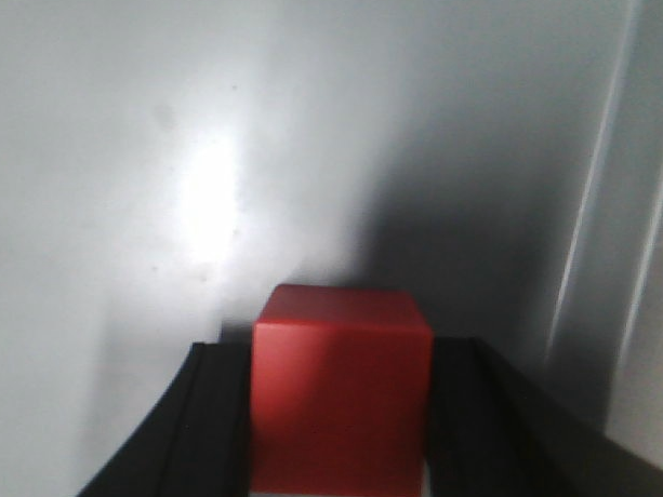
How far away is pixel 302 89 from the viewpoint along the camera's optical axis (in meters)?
0.14

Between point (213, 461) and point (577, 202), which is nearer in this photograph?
point (213, 461)

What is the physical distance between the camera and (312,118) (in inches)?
5.45

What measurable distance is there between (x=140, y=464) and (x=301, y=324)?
36 millimetres

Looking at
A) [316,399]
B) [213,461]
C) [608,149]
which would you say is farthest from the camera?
[608,149]

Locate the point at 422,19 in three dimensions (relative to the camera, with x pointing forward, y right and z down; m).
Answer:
(0.135, 0.023, -0.058)

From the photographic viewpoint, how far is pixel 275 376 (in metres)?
0.10

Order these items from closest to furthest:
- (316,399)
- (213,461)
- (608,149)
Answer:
(213,461), (316,399), (608,149)

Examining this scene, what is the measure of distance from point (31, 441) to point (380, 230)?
0.367ft

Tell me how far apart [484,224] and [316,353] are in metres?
0.06

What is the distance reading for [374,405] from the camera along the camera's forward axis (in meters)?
0.10

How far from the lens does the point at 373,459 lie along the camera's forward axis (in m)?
0.11

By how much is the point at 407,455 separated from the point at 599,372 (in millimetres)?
61

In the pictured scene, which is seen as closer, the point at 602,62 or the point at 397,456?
the point at 397,456

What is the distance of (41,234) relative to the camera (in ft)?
0.47

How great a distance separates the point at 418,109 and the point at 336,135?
0.072ft

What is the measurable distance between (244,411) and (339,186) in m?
0.06

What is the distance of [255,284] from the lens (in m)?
0.14

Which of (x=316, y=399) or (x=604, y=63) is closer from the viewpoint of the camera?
(x=316, y=399)

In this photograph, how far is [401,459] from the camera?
0.349 feet

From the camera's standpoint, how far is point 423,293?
0.14 meters

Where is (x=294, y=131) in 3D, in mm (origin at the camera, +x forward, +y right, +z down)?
(139, -9, -31)

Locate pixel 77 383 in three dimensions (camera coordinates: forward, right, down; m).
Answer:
(0.149, -0.069, 0.037)
